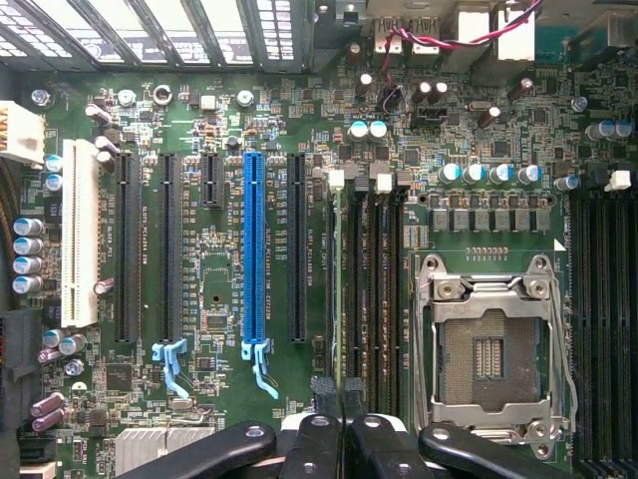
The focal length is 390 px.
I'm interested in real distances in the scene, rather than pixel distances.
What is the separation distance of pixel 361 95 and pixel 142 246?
0.134 metres

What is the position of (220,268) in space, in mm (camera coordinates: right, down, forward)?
(-49, 12, 196)

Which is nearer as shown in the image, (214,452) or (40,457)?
(214,452)

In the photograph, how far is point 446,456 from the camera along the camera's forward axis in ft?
0.279

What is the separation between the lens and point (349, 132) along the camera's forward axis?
19.5cm

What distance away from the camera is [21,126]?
0.581 ft

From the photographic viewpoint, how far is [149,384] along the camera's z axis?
19.3cm

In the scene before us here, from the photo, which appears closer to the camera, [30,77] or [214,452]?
[214,452]

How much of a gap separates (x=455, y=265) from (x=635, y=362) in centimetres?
10.7

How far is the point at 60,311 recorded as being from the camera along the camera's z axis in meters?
0.188

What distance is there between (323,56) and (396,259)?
0.109 metres

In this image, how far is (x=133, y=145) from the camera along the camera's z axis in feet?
0.641

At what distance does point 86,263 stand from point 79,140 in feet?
0.189

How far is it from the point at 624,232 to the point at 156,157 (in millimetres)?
243

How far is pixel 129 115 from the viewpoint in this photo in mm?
196

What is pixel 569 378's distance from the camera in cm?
19.6

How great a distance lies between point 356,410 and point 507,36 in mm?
169

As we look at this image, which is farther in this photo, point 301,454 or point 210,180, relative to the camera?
point 210,180

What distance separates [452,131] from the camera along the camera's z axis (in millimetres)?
201

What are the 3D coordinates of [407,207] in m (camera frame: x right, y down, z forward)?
(0.045, -0.019, 0.200)

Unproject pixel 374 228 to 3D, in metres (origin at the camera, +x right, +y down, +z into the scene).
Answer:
(0.028, -0.008, 0.195)
